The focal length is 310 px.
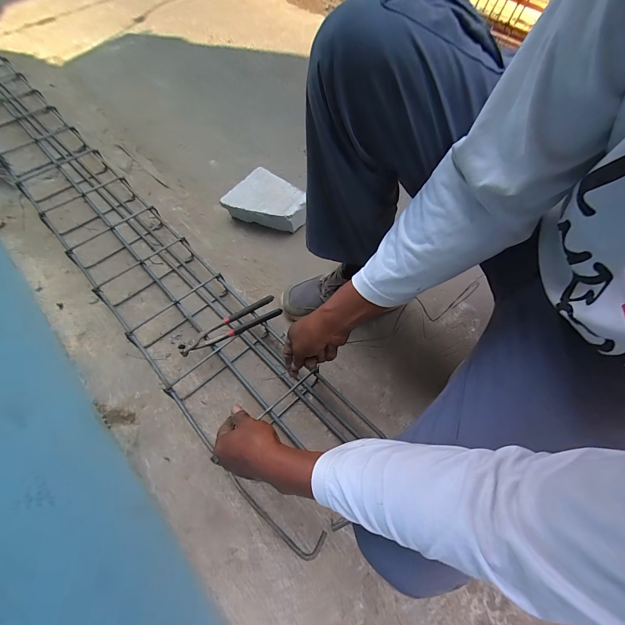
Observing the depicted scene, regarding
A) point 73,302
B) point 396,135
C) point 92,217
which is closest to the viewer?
point 396,135

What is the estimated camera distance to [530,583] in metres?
0.212

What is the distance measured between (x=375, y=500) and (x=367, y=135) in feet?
1.328

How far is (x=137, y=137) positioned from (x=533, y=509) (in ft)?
4.364

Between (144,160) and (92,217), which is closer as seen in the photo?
(92,217)

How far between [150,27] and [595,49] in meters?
1.842

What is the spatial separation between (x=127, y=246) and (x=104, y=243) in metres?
0.104

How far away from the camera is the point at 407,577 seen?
1.071 ft

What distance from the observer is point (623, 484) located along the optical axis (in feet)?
0.583

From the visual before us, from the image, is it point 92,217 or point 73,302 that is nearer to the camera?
point 73,302

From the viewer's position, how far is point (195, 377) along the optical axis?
0.666m

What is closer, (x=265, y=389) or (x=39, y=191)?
(x=265, y=389)

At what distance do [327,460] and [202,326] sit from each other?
49.7 centimetres

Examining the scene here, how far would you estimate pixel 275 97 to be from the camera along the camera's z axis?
1.184 meters

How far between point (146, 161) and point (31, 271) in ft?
1.563

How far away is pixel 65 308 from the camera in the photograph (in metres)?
0.749

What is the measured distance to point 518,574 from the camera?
0.217m

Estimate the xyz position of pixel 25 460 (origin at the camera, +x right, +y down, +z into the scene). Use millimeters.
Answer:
(-489, 252, 525)

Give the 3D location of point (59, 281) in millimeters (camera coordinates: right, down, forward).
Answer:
(-646, -79, 786)

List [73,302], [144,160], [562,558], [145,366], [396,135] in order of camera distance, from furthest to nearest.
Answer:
[144,160] → [73,302] → [145,366] → [396,135] → [562,558]

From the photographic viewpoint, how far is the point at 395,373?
67.2 centimetres

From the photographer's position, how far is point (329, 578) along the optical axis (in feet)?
1.670

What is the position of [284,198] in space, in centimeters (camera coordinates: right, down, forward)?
(-7.3, -30.0, 80.9)
